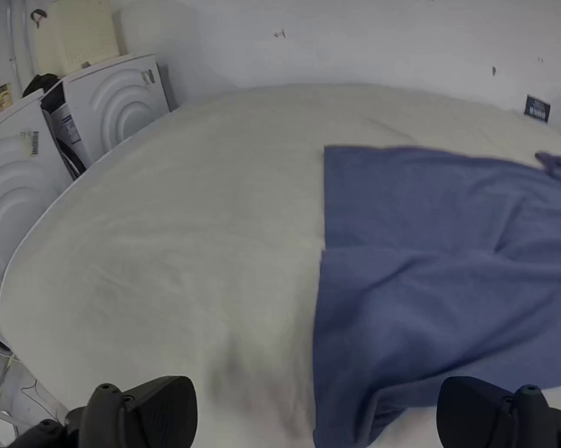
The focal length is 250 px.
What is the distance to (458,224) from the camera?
203mm

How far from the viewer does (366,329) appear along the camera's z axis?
14.7 cm

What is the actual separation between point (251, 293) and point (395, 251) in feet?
0.41

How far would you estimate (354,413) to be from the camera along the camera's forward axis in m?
0.11

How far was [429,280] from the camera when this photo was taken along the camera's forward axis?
0.17m

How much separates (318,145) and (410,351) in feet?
1.04

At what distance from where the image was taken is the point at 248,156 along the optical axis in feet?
1.24

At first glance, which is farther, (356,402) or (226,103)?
(226,103)

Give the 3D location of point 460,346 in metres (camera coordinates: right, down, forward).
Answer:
(0.122, 0.081, 0.122)

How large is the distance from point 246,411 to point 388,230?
190 mm

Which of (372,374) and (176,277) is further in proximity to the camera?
(176,277)

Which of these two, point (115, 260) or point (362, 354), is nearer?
point (362, 354)

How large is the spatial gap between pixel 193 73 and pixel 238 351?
4.556ft

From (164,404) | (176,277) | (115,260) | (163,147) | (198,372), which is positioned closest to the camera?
(164,404)

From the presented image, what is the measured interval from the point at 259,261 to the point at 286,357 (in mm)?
88

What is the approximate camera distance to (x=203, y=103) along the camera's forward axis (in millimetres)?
873

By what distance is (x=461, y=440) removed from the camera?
42 mm

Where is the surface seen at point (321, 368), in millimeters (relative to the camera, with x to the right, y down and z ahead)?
(24, 92, 136)

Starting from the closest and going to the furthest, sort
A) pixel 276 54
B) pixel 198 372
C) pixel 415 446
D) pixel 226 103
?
pixel 415 446 < pixel 198 372 < pixel 226 103 < pixel 276 54

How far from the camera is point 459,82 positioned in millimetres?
807

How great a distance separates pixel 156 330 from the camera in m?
0.18

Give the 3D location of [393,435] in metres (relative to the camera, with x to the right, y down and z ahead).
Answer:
(0.064, 0.125, 0.097)

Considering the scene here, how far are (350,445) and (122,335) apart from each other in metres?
0.20
